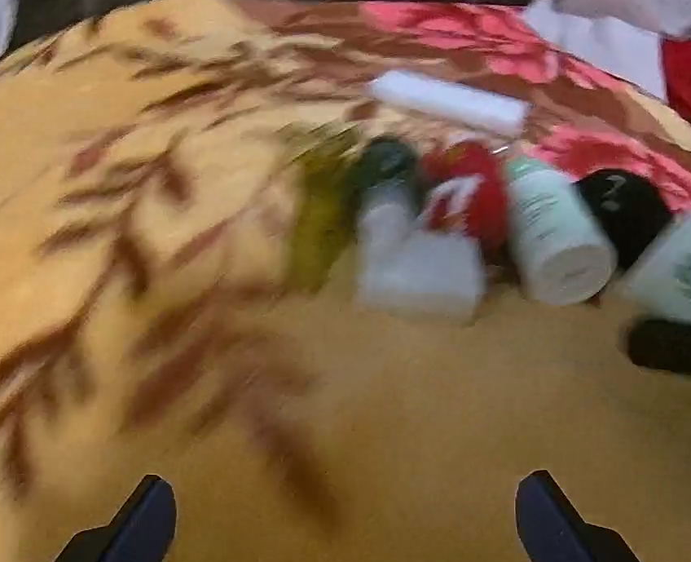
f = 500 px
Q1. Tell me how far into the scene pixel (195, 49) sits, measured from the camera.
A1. about 0.409 meters

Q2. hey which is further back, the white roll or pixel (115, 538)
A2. the white roll

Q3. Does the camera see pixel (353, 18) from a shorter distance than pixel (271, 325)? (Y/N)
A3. N

